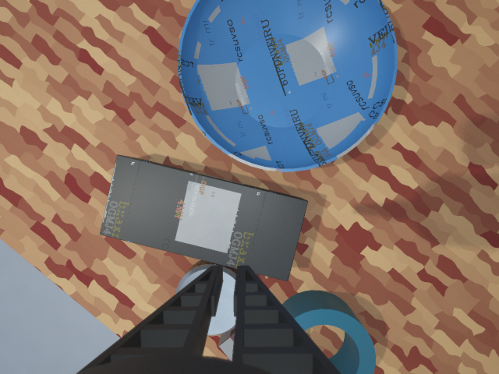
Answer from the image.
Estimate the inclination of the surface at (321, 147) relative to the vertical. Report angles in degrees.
45
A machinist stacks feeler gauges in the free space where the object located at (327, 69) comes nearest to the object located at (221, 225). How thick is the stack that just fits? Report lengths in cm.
2.3
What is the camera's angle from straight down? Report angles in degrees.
3
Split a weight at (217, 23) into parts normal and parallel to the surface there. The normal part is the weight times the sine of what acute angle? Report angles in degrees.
47
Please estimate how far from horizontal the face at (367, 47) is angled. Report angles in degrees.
45
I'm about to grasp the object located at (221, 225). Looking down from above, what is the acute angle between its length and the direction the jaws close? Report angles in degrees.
14
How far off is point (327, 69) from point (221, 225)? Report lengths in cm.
22.4
